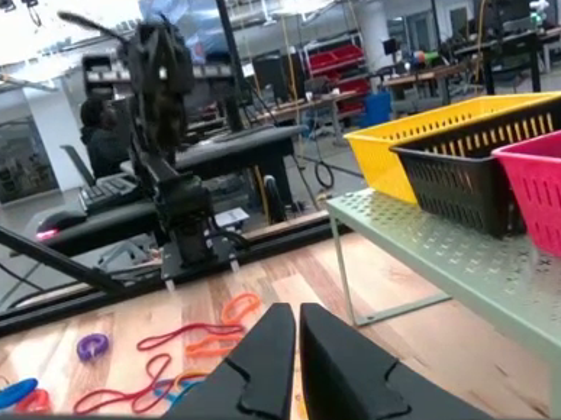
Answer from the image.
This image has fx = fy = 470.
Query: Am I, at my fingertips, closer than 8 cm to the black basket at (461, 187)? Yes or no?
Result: no
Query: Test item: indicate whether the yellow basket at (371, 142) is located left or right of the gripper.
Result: right
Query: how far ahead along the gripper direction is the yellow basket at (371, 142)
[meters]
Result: 0.301
